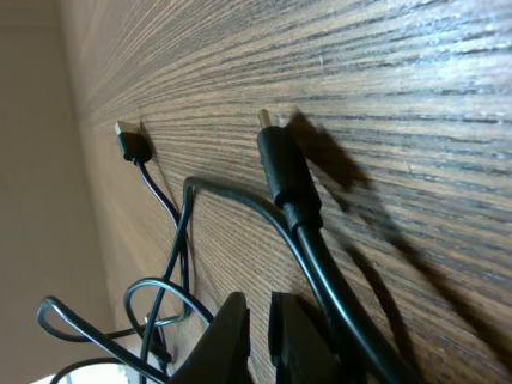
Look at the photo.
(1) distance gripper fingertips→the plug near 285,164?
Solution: 41 mm in a straight line.
